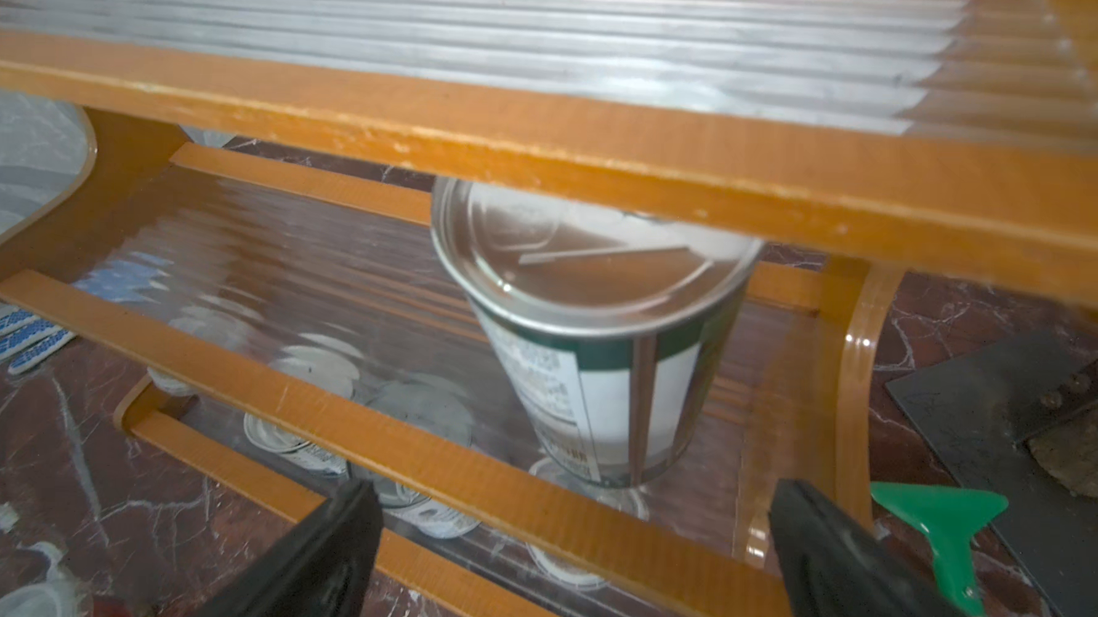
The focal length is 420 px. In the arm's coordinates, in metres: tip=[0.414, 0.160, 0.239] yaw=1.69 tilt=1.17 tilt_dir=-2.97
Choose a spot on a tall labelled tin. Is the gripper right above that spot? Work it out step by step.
Tall labelled tin: pixel (604, 347)
Where the gripper would land: (598, 547)
Gap right in the image ≈ 0.009 m
Gap up in the image ≈ 0.014 m
Image right, in the arm's axes = (cos(yaw), sin(yaw)) = (cos(1.69), sin(1.69)) = (-0.119, 0.993)
Image up, in the arm's axes = (-sin(yaw), cos(yaw)) = (-0.993, -0.119)
Move = gap right × image right + gap up × image up = 0.009 × (-0.119, 0.993) + 0.014 × (-0.993, -0.119) = (-0.015, 0.007) m
Goal = tip + move = (0.414, 0.160) + (-0.015, 0.007) = (0.399, 0.167) m
Length of the move = √((-0.015)² + 0.007²) = 0.017 m
Lined up (within 0.02 m)? 0.017 < 0.02, so yes
